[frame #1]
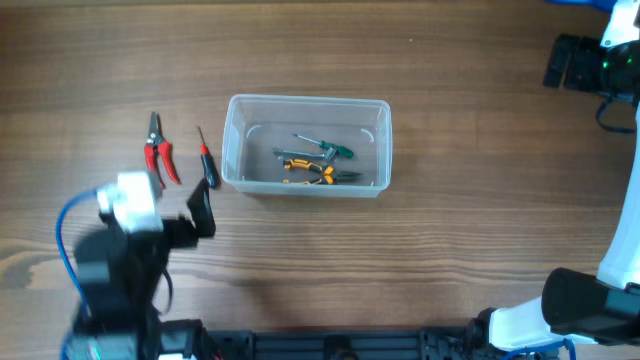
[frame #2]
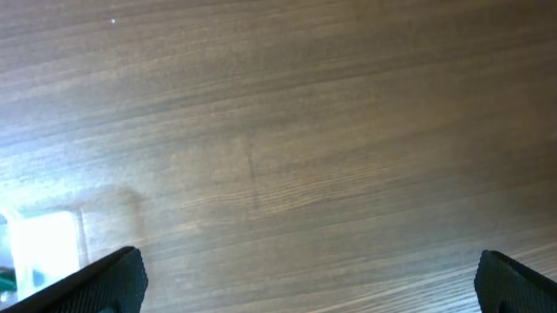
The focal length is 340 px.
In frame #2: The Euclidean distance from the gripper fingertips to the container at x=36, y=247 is 442 millimeters.
